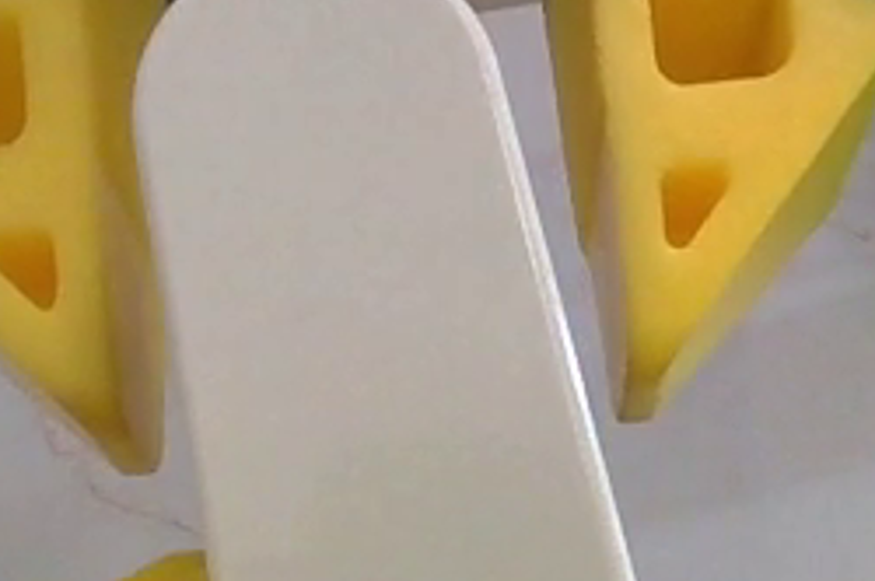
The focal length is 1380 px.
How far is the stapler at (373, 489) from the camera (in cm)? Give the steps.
Actual size: about 2.1 cm
Endpoints: (204, 520), (600, 448)
Size in pixels = sqrt((600 - 204)^2 + (520 - 448)^2) = 402 px
Depth = focal length * actual size / size in pixels = 1380 * 2.1 / 402 = 7.2 cm
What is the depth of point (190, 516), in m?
0.399
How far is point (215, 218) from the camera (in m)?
0.078
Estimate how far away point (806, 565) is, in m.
0.344
